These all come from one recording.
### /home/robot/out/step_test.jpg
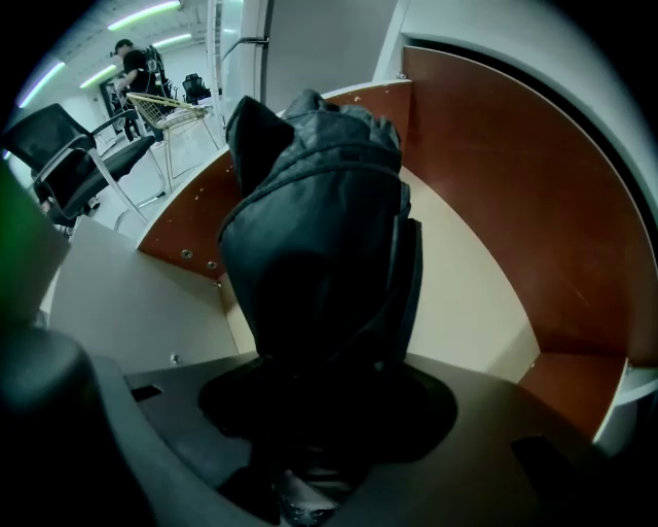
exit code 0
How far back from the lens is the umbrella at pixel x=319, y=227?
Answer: It's roughly 0.058 m from the lens.
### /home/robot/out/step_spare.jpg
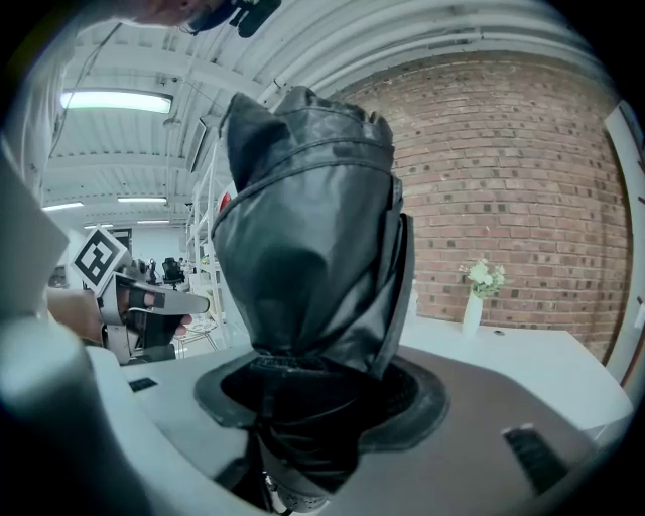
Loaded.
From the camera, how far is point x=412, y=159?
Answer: About 0.682 m.
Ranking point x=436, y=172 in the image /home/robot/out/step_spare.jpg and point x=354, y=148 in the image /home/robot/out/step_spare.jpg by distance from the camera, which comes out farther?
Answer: That would be point x=436, y=172 in the image /home/robot/out/step_spare.jpg.
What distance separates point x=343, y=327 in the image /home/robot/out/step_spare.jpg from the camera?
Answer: 0.071 m.
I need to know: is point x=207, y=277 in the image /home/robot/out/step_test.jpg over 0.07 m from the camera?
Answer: yes
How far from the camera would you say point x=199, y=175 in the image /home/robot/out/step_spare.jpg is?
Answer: I'd say 1.952 m.
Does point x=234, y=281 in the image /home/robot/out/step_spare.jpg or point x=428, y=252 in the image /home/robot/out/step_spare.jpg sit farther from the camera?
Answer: My answer is point x=428, y=252 in the image /home/robot/out/step_spare.jpg.
